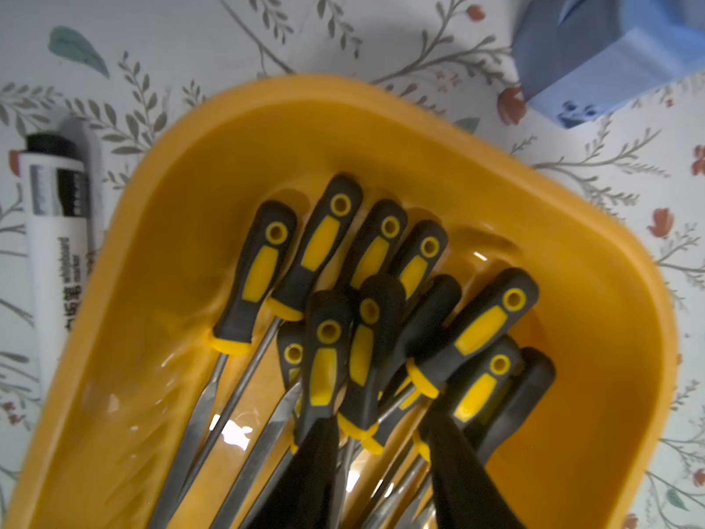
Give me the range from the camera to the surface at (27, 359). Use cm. 13.8 cm
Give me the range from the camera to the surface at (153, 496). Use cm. 13.7 cm
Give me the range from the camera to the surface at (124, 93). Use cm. 12.9 cm
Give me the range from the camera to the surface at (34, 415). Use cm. 14.0 cm
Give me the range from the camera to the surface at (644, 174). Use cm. 14.4 cm
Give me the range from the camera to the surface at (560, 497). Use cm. 9.7 cm
